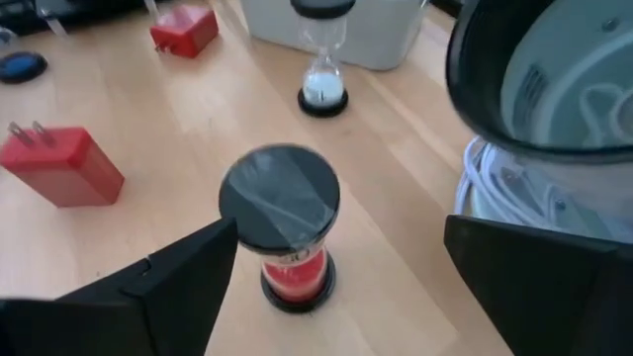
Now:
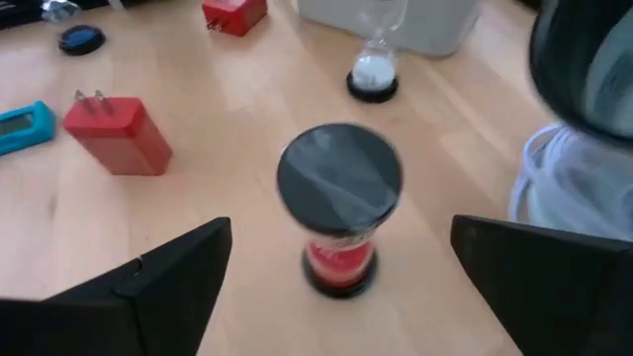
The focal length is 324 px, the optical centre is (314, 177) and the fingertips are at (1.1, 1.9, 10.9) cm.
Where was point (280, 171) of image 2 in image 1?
[222, 196]
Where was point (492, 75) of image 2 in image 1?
[433, 85]
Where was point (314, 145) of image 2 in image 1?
[256, 168]
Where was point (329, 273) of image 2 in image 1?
[287, 289]
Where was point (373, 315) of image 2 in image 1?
[334, 327]
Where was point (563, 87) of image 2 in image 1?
[478, 103]
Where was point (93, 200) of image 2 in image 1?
[38, 235]
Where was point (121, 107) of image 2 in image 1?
[62, 137]
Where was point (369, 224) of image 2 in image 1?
[309, 241]
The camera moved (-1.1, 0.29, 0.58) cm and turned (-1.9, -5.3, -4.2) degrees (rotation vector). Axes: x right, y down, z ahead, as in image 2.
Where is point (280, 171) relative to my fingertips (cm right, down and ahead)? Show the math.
Match in image 1: (222, 196)
Lens distortion: small
With the camera's turn undone = (222, 196) rotated by (1.9, 5.3, 4.2) degrees = (253, 179)
Shift in x = 253 - 280 = -27 px
Pixels from centre = 253 - 314 = -61 px
Depth = (focal length * move right - pixels from centre * move ahead) / shift = (324 * (-1.1) - (-61) * 0.58) / (-27) = (-356.4 - (-35.38)) / (-27) = -321.02 / (-27) = 11.9 cm
Right of the camera = (x - centre x) * depth / focal length = (280 - 314) * 11.9 / 324 = -1.2 cm
Down from the camera = (y - centre y) * depth / focal length = (171 - 177) * 11.9 / 324 = -0.2 cm
Offset = (right, down, depth) - fingertips = (-1.2, -0.2, 11.9) - (1.1, 1.9, 10.9) = (-2.3, -2.1, 1.0) cm
Would the fingertips close on that exact spot? no
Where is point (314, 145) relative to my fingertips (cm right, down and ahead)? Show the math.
Match in image 1: (256, 168)
Lens distortion: small
With the camera's turn undone = (256, 168) rotated by (1.9, 5.3, 4.2) degrees = (288, 154)
Shift in x = 288 - 314 = -26 px
Pixels from centre = 288 - 314 = -26 px
Depth = (focal length * move right - pixels from centre * move ahead) / shift = (324 * (-1.1) - (-26) * 0.58) / (-26) = (-356.4 - (-15.08)) / (-26) = -341.32 / (-26) = 13.1 cm
Right of the camera = (x - centre x) * depth / focal length = (314 - 314) * 13.1 / 324 = 0.0 cm
Down from the camera = (y - centre y) * depth / focal length = (145 - 177) * 13.1 / 324 = -1.3 cm
Offset = (right, down, depth) - fingertips = (0.0, -1.3, 13.1) - (1.1, 1.9, 10.9) = (-1.1, -3.2, 2.2) cm
Would the fingertips close on that exact spot? no
